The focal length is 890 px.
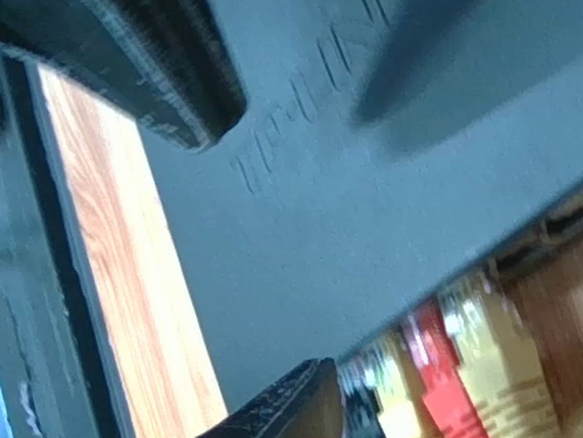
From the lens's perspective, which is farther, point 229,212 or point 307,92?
point 229,212

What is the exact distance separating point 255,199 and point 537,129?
0.284 ft

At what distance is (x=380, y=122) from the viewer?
0.162 m

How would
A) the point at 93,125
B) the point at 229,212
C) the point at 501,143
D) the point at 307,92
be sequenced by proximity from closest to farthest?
the point at 501,143 → the point at 307,92 → the point at 229,212 → the point at 93,125

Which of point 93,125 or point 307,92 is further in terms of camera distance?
point 93,125

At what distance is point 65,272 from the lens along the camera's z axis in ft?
1.360

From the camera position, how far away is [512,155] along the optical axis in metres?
0.134

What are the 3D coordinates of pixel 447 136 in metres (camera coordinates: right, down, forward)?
(0.026, -0.014, 0.146)

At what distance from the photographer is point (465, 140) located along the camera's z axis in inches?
5.61

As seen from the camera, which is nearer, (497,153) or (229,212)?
(497,153)

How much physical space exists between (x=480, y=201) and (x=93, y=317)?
0.295m

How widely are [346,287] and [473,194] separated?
4.2 cm

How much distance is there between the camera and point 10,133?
43.6 centimetres

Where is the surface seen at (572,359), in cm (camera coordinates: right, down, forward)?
(5.3, 2.6, 16.0)

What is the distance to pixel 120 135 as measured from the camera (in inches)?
13.22

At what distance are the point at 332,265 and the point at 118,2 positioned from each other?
0.067 metres

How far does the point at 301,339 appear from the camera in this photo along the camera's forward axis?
194 mm

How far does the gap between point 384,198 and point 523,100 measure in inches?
1.53

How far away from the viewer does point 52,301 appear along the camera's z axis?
16.63 inches

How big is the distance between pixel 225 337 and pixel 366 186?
7.2 cm

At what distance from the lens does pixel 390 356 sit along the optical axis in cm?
17.5

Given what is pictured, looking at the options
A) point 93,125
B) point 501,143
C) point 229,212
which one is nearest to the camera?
point 501,143

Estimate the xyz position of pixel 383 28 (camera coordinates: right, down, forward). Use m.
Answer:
(0.017, -0.033, 0.158)
